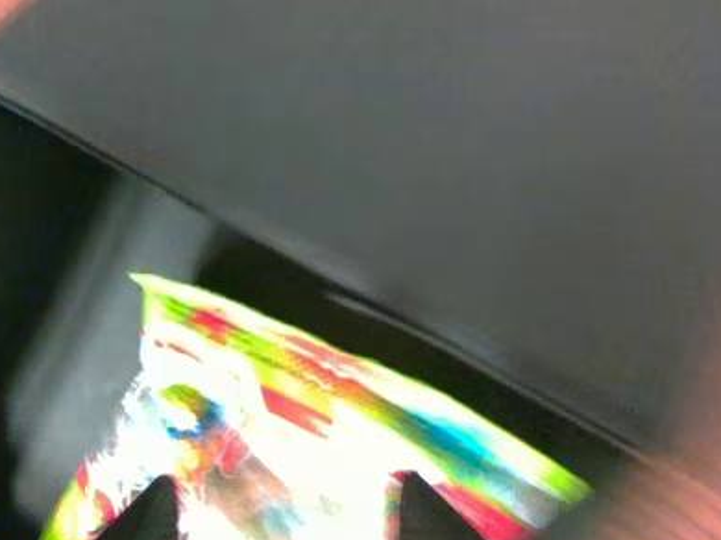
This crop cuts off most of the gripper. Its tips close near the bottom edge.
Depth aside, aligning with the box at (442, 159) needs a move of 4 centimeters to the right and 4 centimeters up.
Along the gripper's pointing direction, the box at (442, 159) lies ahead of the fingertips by 9 centimeters.
